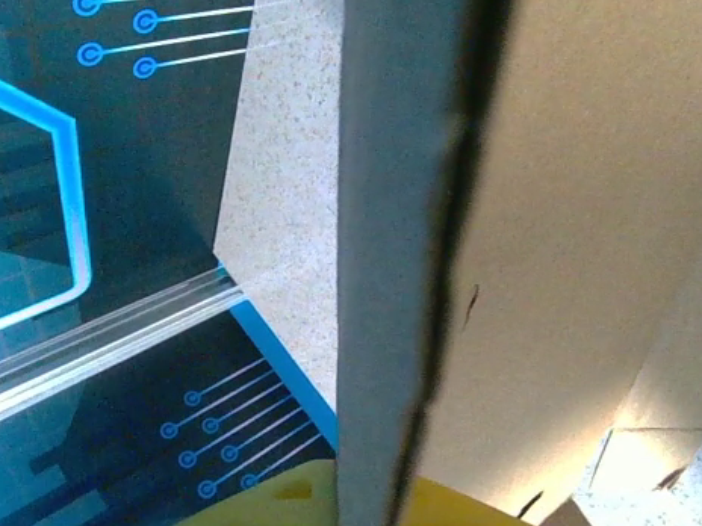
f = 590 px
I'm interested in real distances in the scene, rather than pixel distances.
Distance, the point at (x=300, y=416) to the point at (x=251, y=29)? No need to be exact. approx. 41 cm
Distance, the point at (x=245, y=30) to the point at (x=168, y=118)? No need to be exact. approx. 9 cm
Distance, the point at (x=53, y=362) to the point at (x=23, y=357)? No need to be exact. approx. 3 cm
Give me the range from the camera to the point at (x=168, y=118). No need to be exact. approx. 48 cm
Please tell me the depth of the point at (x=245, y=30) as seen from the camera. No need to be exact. approx. 46 cm
